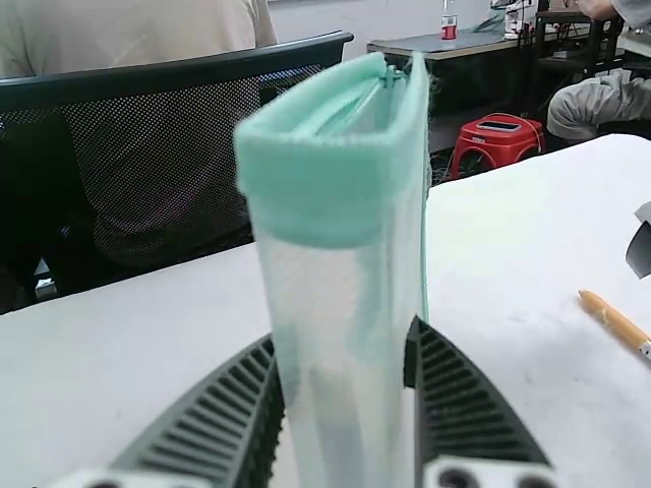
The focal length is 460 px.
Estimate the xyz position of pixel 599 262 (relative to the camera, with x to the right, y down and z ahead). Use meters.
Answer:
(0.249, 0.020, 0.423)

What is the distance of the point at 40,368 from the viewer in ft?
1.25

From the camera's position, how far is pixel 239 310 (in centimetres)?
39.5

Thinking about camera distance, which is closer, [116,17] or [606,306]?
[606,306]

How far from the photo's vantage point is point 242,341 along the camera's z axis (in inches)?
14.12

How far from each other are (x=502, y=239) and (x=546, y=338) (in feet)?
0.48

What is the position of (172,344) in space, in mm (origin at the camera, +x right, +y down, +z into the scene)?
(-127, 84, 375)

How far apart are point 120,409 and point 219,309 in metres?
0.11

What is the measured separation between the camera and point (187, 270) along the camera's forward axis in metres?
0.47

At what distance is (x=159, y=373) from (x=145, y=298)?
115mm

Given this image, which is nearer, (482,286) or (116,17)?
(482,286)

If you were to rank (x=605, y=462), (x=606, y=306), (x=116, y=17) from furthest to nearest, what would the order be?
(x=116, y=17)
(x=606, y=306)
(x=605, y=462)

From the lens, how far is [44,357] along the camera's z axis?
0.40 m

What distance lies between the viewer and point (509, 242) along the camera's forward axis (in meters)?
0.47

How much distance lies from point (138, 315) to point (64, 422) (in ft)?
0.37

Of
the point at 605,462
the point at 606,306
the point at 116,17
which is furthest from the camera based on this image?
the point at 116,17

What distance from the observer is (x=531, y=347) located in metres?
0.34

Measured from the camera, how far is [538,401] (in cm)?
30.4

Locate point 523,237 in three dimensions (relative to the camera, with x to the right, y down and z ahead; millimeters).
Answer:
(201, -4, 474)

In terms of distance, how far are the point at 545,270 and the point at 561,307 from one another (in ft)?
0.17

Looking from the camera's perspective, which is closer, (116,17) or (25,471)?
(25,471)

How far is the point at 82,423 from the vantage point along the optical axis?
1.047 ft

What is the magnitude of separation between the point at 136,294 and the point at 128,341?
0.07 meters
